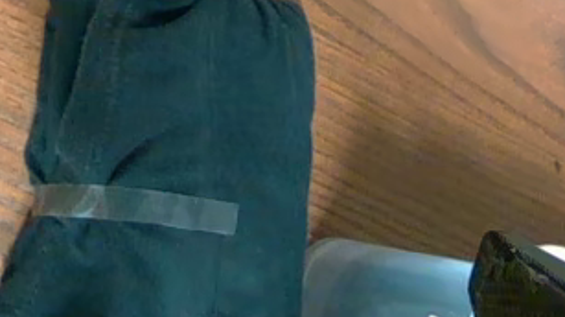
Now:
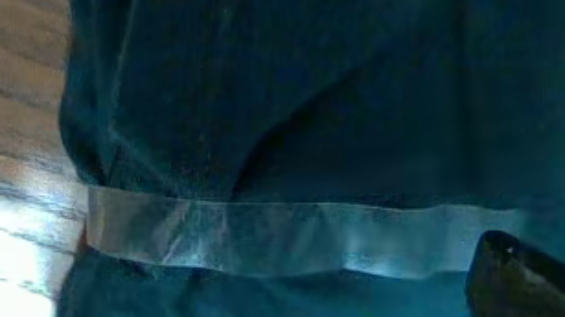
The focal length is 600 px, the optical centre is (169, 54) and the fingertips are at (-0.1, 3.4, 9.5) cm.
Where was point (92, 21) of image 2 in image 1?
[48, 104]
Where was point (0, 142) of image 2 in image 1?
out of view
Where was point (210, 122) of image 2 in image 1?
[100, 154]
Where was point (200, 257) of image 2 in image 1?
[90, 212]
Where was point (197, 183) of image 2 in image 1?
[92, 176]
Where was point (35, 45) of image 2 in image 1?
[14, 116]
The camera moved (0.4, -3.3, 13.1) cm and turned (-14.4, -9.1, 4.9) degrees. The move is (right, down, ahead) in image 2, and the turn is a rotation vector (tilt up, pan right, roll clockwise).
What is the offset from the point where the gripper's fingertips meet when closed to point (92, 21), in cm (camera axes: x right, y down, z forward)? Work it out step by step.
In image 1: (48, 104)
Lens distortion: small
Corrected for the turn = (48, 104) rotated by (14.4, 9.1, -4.9) degrees = (143, -41)
Parallax in y = -41 - 21 = -62 px
Pixels from centre = -41 - 54 = -95 px
Depth = (focal length × move down - pixels from centre × move ahead) / parallax = (600 × (-3.3) - (-95) × 13.1) / (-62) = (-1980 - (-1244.5)) / (-62) = -735.5 / (-62) = 11.9 cm
Right of the camera = (x - centre x) × depth / focal length = (92 - 169) × 11.9 / 600 = -1.5 cm
Down from the camera = (y - centre y) × depth / focal length = (21 - 54) × 11.9 / 600 = -0.7 cm
Offset = (right, down, depth) - fingertips = (-1.5, -0.7, 11.9) - (-0.1, 3.4, 9.5) = (-1.4, -4.1, 2.4) cm
If I closed now, would that point be between the fingertips? no
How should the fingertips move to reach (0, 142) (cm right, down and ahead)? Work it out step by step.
In image 1: out of view, so can't triangulate
Estimated depth ≈ 13.5 cm
Right of the camera = (x - centre x) × depth / focal length = (0 - 169) × 13.5 / 600 = -3.8 cm
Down from the camera = (y - centre y) × depth / focal length = (142 - 54) × 13.5 / 600 = 2.0 cm
Offset = (right, down, depth) - fingertips = (-3.8, 2.0, 13.5) - (-0.1, 3.4, 9.5) = (-3.7, -1.4, 4.0) cm
If I closed now, would that point be between the fingertips? no
